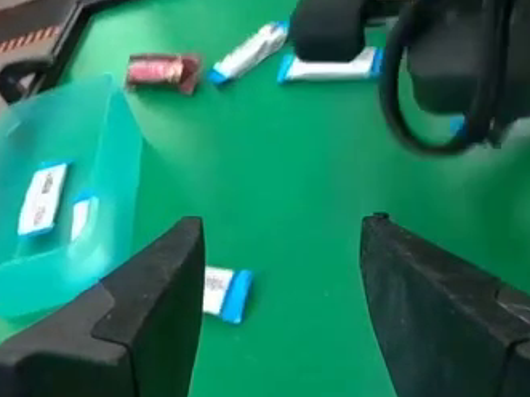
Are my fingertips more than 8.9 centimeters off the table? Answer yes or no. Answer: Yes
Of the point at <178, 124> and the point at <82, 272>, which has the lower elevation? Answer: The point at <178, 124>
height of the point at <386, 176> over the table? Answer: About 0.0 centimeters
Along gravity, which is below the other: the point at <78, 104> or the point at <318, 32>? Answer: The point at <78, 104>
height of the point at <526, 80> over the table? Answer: About 14.5 centimeters
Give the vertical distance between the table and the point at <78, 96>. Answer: About 5.3 centimeters
